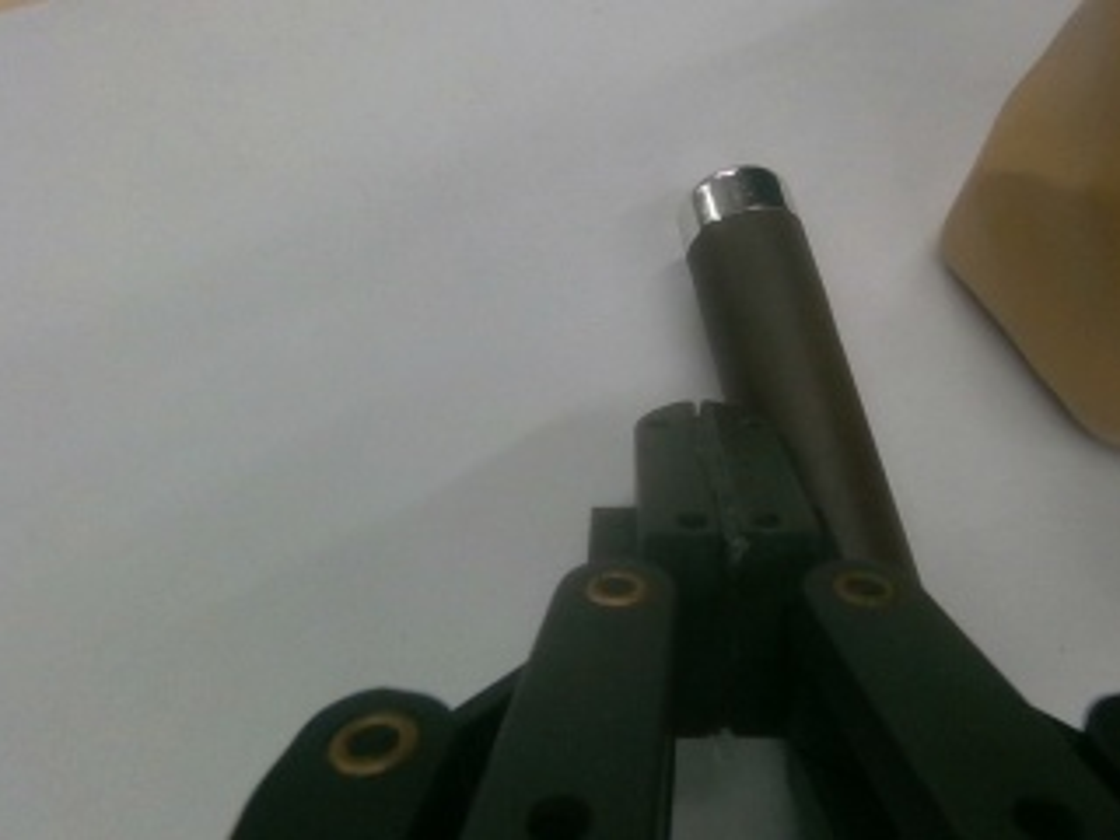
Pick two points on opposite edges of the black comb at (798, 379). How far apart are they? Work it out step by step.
Real size ~ 1.5 cm
Opposite edges: (732, 402), (849, 363)
Size in the image = sqrt((849 - 732)**2 + (402 - 363)**2) = 123 px
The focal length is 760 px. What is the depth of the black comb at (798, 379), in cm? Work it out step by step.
Depth = focal length * real size / size in the image = 760 * 1.5 / 123 = 9.3 cm
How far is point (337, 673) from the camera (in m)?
0.100
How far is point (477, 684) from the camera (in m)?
0.101
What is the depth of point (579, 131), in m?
0.146
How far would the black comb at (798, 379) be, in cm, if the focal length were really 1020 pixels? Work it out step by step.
Depth = focal length * real size / size in the image = 1020 * 1.5 / 123 = 12.4 cm
